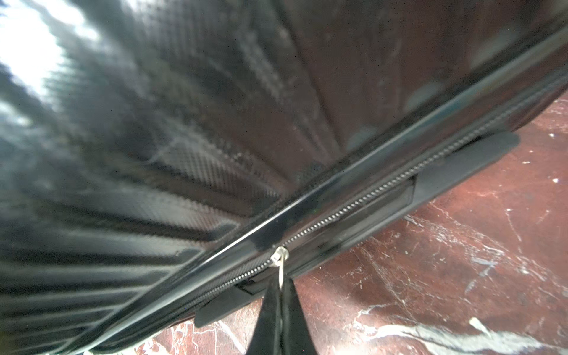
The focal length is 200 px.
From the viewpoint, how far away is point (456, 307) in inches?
5.58

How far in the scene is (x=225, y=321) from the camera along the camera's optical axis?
0.218m

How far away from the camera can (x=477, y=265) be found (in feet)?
0.471

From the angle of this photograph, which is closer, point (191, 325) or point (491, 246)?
point (491, 246)

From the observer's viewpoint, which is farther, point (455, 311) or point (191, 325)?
point (191, 325)

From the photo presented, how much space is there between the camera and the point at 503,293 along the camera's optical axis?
134 millimetres

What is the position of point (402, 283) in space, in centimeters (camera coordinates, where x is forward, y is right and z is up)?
(16.0, 9.9, -8.1)

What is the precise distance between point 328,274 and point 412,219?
0.088 m

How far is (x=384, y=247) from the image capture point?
0.173 m

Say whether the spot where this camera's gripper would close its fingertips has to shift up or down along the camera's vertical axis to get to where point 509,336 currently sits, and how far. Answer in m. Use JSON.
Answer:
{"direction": "down", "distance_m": 0.045}

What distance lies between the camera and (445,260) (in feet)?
0.500

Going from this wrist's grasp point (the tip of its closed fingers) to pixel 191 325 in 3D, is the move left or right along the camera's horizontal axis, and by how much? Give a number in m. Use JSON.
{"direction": "left", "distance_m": 0.105}

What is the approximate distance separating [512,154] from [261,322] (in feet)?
0.706

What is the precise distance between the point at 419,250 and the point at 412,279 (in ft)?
0.072

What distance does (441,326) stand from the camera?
0.142 metres

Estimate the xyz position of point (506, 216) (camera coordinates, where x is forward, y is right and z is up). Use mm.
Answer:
(145, 166, -28)

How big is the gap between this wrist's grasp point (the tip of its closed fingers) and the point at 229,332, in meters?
0.168

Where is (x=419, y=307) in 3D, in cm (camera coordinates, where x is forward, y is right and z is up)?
(15.1, 10.6, -9.3)

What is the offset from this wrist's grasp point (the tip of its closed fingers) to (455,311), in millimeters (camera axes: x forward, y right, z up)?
(46, 125, -39)

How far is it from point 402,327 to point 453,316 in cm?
3.4

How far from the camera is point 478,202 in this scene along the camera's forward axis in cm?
15.5

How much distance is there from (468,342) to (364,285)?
68 millimetres

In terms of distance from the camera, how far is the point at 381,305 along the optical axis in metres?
0.161

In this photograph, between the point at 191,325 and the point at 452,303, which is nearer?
the point at 452,303

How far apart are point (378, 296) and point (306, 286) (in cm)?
6.3

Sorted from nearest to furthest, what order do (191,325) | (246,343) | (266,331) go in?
(266,331), (246,343), (191,325)

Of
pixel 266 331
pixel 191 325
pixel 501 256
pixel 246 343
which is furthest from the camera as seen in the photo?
pixel 191 325
